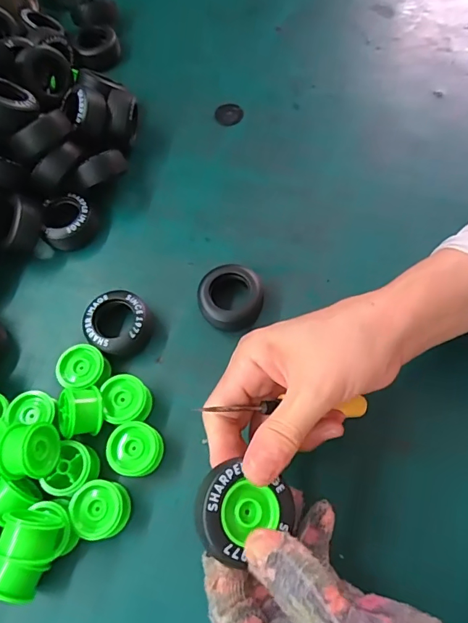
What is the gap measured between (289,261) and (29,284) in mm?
218

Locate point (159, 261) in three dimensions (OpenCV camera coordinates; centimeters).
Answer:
(-6.3, -4.2, 36.9)

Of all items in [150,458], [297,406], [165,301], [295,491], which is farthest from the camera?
[165,301]

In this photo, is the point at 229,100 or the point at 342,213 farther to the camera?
the point at 229,100

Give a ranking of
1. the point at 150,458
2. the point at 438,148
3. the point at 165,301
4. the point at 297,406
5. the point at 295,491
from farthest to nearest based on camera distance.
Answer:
the point at 438,148
the point at 165,301
the point at 150,458
the point at 295,491
the point at 297,406

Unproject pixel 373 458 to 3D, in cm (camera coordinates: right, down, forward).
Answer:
(9.6, 10.2, 30.3)

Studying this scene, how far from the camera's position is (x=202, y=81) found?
45.0 centimetres

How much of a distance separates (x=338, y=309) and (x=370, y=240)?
0.494 feet

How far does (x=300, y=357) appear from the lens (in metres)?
0.23

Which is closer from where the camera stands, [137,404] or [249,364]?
[249,364]

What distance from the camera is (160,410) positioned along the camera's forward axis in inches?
12.44

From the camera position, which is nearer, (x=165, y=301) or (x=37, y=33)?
(x=165, y=301)

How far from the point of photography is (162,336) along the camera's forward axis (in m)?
0.34

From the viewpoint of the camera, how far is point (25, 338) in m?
0.35

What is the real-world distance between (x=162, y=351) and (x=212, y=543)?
0.519 feet

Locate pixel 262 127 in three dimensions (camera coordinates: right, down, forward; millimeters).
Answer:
(28, -177, 424)

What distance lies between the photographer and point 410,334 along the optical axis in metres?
0.24

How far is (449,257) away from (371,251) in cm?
10.1

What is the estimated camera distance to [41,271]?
1.226ft

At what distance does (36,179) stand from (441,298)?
0.32 meters

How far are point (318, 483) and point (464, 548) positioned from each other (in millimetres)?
97

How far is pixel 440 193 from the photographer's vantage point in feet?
1.27

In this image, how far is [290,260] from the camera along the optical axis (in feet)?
1.20
